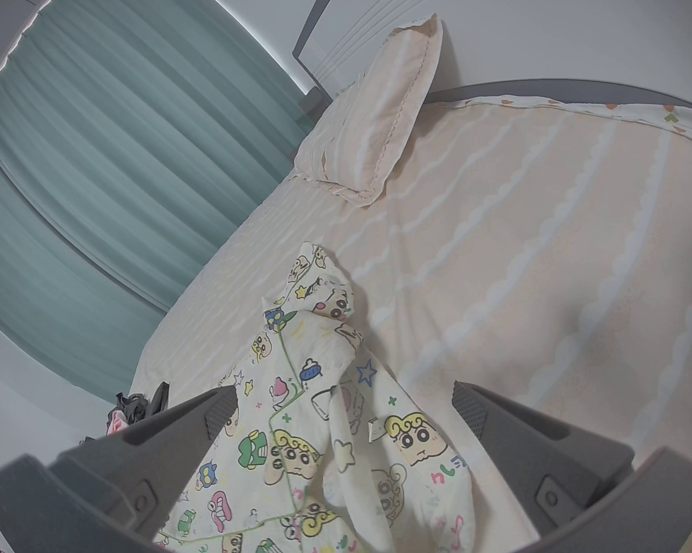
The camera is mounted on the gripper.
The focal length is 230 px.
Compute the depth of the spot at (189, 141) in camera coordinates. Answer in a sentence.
Looking through the camera, the spot at (189, 141) is about 1.068m away.
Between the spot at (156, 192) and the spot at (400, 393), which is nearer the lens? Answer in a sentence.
Out of the spot at (400, 393) and the spot at (156, 192), closest to the camera is the spot at (400, 393).
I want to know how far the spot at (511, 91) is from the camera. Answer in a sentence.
From the viewpoint of this photo, the spot at (511, 91) is 0.308m away.
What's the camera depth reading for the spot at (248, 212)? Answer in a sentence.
The spot at (248, 212) lies at roughly 1.415m from the camera.
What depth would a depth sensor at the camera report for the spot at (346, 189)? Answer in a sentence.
The spot at (346, 189) sits 0.479m from the camera.
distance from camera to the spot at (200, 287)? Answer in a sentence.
Relative to the camera, the spot at (200, 287) sits at a depth of 0.926m.
